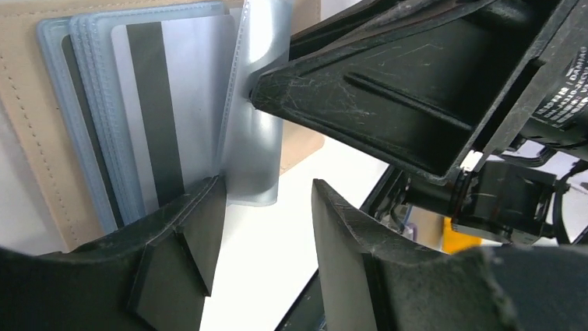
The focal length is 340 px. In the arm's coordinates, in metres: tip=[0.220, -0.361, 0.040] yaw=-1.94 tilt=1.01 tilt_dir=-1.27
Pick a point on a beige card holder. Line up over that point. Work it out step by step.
Beige card holder: at (3, 22)
Spot straight below the gripper: (258, 182)
Gap right in the picture ≈ -0.074 m
Gap up in the picture ≈ 0.068 m
Picture right, in the arm's axes = (cos(yaw), sin(yaw)) = (cos(-1.94), sin(-1.94)) = (-0.361, -0.933)
Picture up, in the arm's axes = (-sin(yaw), cos(yaw)) = (0.933, -0.361)
Move = gap right × picture right + gap up × picture up = -0.074 × (-0.361, -0.933) + 0.068 × (0.933, -0.361) = (0.090, 0.044) m
Target = tip + move = (0.220, -0.361) + (0.090, 0.044) = (0.310, -0.317) m
Length of the move = √(0.090² + 0.044²) = 0.100 m
Lined up already (within 0.02 m)? 0.100 ≥ 0.02, so no
